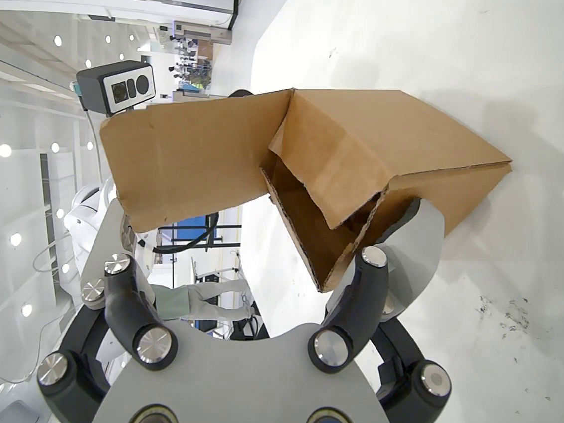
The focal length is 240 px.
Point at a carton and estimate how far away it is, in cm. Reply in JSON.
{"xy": [340, 161], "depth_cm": 10.7}
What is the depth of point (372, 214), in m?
0.093
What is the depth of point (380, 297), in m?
0.067
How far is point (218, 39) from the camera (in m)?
4.227
